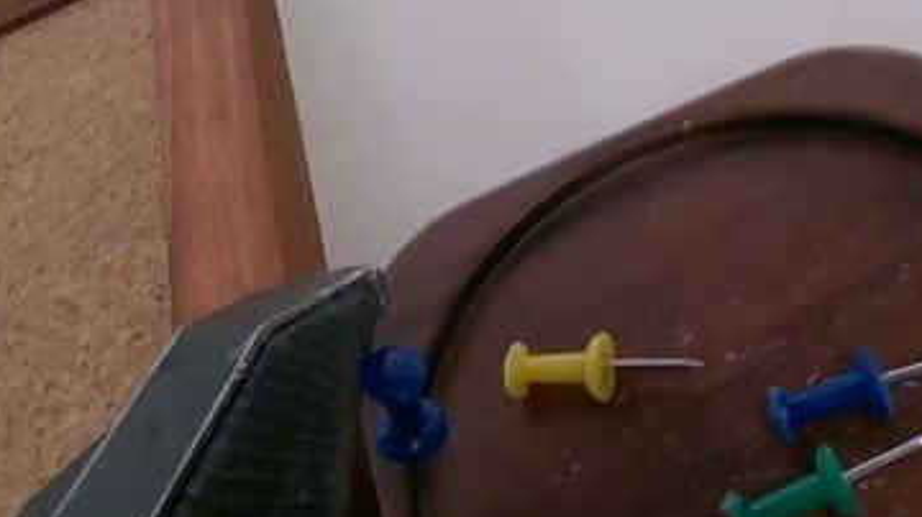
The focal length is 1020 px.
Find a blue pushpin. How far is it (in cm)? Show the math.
Location: (859, 390)
Edges: (779, 428), (883, 380)
Apparent size = √((883 − 779)² + (428 − 380)²) = 115 px
Actual size ≈ 1.4 cm
Depth = focal length × actual size ÷ apparent size = 1020 × 1.4 ÷ 115 = 12.4 cm
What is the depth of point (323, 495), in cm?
8.5
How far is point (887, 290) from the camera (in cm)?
13.1
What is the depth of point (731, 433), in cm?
12.5
